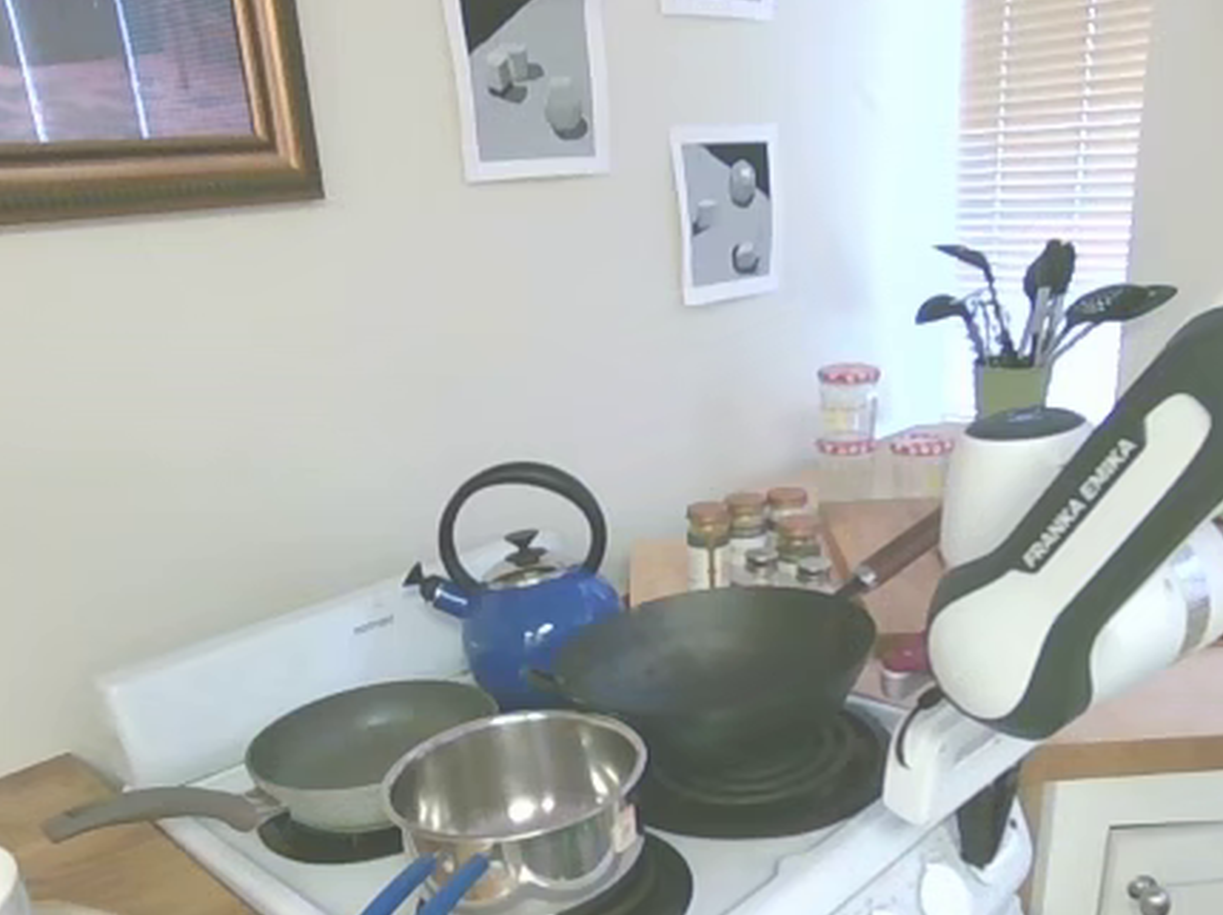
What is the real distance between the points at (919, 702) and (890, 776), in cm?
6.0
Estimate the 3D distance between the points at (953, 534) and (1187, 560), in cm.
13.5
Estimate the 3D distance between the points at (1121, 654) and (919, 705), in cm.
15.2
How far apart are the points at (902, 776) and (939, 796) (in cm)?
2.9
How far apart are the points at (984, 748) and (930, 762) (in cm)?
6.0
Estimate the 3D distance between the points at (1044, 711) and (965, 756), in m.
0.17
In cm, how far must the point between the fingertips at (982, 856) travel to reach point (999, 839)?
2.5
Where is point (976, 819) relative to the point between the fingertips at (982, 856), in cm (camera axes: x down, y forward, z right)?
-3.4, -3.6, -1.6
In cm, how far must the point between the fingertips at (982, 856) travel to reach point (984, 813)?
6.4
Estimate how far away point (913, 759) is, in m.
0.71
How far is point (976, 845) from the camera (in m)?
0.82
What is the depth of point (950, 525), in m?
0.68
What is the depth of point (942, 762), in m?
0.71
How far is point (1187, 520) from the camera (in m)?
0.48
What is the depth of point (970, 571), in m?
0.58
